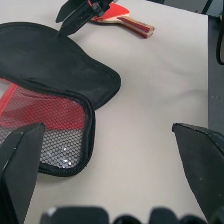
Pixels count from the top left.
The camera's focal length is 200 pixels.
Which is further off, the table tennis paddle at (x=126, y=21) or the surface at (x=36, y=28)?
table tennis paddle at (x=126, y=21)
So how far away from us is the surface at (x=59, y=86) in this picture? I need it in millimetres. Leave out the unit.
286
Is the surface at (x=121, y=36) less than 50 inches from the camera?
yes
